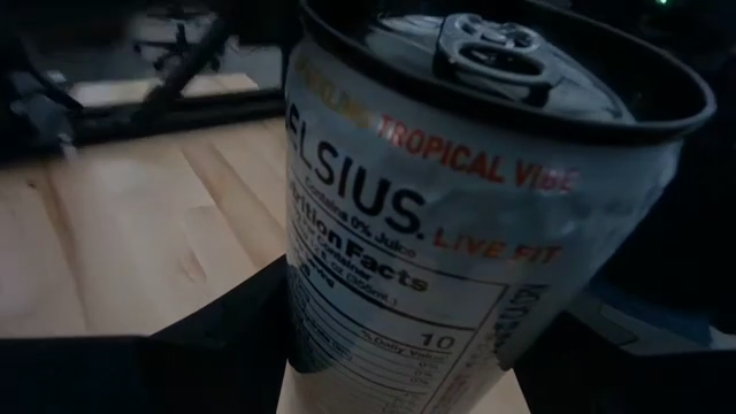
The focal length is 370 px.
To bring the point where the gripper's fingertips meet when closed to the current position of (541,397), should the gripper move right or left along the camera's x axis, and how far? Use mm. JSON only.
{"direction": "right", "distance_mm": 28}

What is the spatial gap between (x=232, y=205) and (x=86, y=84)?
0.370 m

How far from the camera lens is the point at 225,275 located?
1.141 feet

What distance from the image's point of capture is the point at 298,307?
0.248 ft

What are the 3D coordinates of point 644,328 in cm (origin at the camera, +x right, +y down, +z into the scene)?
(5.0, 2.1, 6.7)

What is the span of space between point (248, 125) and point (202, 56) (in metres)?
0.121

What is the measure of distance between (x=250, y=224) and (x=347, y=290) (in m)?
0.368

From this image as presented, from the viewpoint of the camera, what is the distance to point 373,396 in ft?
0.245

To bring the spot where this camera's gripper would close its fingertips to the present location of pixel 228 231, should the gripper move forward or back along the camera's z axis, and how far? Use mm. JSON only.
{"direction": "forward", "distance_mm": 283}

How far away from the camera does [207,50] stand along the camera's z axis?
0.477 meters

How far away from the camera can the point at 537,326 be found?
66 mm

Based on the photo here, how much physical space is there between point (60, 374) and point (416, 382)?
54 millimetres

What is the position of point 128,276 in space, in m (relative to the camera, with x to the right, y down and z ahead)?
(-0.214, 0.058, 0.326)

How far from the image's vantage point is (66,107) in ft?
1.492

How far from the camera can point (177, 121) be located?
1.692ft

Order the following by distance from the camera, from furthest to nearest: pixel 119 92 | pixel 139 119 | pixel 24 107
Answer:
pixel 119 92
pixel 139 119
pixel 24 107

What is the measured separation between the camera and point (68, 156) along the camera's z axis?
43.5 centimetres

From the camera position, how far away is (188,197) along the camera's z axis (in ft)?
1.385

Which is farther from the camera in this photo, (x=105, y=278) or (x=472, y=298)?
(x=105, y=278)

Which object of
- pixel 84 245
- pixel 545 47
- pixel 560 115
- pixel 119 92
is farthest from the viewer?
pixel 119 92

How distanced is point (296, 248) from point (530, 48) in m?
0.054

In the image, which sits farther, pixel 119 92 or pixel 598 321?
pixel 119 92

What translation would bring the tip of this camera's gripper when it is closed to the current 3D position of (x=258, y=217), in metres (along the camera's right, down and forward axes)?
(-0.136, -0.011, 0.308)

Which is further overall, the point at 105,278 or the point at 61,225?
the point at 61,225

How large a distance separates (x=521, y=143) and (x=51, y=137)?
1.802ft

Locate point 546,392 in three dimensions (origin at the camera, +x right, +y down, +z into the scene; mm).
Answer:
(38, 39, 80)

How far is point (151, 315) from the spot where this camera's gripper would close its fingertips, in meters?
0.277
